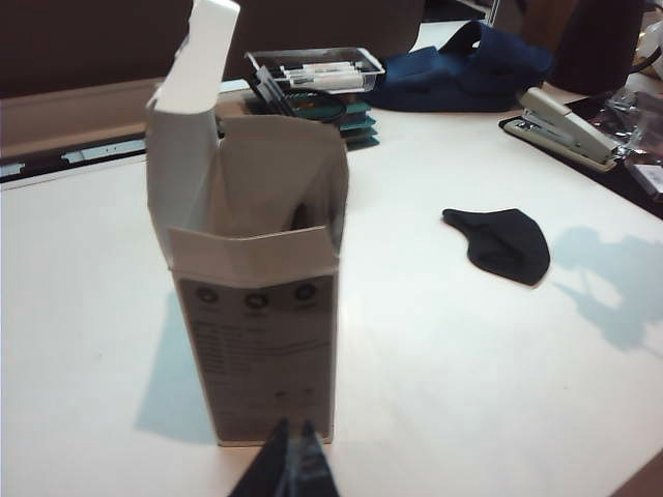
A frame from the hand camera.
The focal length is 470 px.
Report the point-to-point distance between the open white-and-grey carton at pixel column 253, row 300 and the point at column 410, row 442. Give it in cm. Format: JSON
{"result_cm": 18.4}
